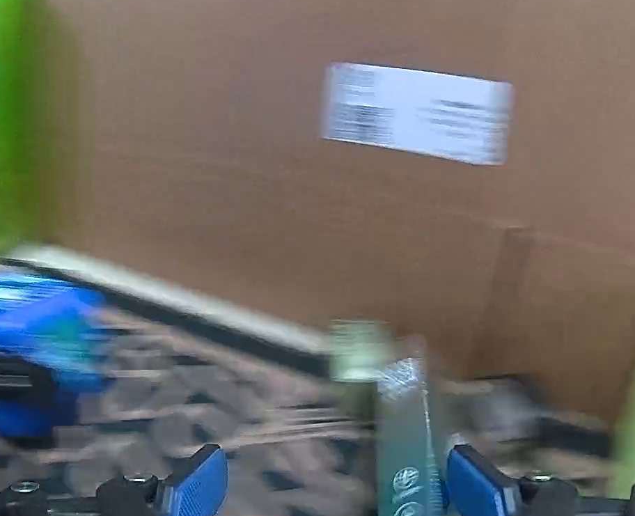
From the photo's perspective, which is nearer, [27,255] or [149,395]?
[149,395]

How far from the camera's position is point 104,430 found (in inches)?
8.43

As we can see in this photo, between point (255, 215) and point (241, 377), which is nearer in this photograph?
point (241, 377)

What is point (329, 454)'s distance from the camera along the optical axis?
0.709 ft

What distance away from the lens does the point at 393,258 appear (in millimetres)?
275

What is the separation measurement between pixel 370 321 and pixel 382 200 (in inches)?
2.81

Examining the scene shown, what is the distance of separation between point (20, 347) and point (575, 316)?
0.840 ft

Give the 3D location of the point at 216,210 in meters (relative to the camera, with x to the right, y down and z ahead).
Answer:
(-0.062, -0.030, 0.315)

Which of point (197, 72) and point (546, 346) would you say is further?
point (197, 72)

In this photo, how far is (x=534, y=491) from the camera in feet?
0.282

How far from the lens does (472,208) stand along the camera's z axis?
0.248 m

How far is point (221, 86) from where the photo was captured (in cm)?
28.4

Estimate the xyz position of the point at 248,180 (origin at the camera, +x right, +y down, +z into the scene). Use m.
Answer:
(-0.040, -0.045, 0.298)

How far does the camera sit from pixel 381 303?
0.942 feet

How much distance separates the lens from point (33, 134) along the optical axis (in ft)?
1.187

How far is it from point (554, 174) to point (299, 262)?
150mm

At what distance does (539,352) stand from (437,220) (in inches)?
3.50

